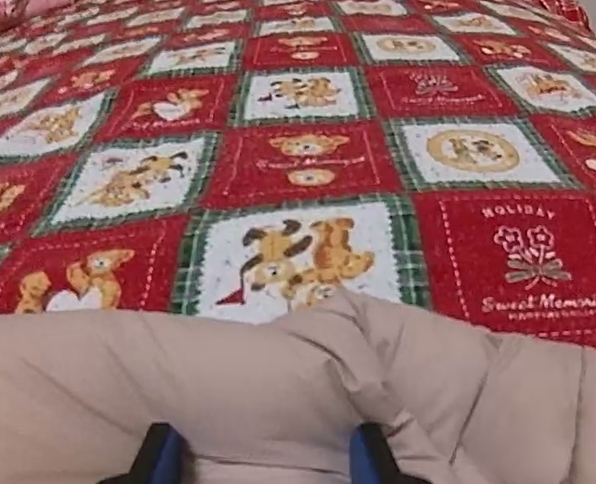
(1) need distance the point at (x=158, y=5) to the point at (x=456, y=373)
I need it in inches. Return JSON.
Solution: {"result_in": 30.7}
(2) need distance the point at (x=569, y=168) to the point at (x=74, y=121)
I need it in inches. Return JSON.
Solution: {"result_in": 13.3}
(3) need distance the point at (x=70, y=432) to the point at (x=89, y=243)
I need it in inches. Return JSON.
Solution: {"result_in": 4.7}
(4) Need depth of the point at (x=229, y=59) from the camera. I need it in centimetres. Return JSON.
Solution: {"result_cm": 40.2}
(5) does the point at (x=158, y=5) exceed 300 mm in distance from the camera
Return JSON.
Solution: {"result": true}
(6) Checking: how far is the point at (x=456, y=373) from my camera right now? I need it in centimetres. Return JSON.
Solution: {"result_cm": 12.2}
